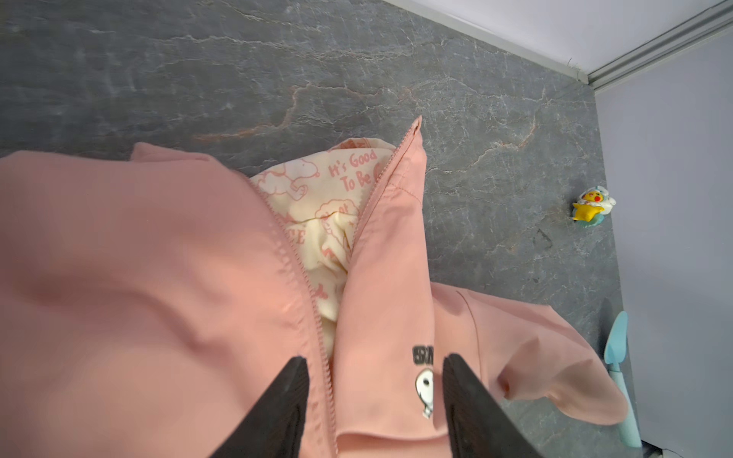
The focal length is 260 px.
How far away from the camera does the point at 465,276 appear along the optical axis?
0.336 metres

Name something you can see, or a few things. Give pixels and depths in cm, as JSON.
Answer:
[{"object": "small yellow toy", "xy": [593, 206], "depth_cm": 42.7}, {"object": "zipper teeth", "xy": [302, 278], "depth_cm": 18.6}]

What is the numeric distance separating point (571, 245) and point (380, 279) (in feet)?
1.391

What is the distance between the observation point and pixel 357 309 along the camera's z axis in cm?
18.9

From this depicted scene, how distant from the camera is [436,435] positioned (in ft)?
0.581

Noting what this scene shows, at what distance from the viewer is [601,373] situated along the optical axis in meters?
0.260

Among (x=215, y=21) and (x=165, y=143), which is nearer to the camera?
(x=165, y=143)

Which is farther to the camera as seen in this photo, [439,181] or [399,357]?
[439,181]

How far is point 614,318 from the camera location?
483 millimetres

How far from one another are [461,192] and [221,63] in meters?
0.299

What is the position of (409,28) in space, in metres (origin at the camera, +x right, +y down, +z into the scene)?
(0.051, -0.242, 0.340)

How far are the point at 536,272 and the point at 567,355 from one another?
0.586ft

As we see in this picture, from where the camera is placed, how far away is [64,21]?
0.196 metres

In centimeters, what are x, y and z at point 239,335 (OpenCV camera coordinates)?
(-8.5, 6.7, 16.6)

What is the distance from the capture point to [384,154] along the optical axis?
0.236m

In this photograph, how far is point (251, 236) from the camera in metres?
0.174

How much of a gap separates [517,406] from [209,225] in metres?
0.426

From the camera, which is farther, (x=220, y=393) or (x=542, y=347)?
(x=542, y=347)
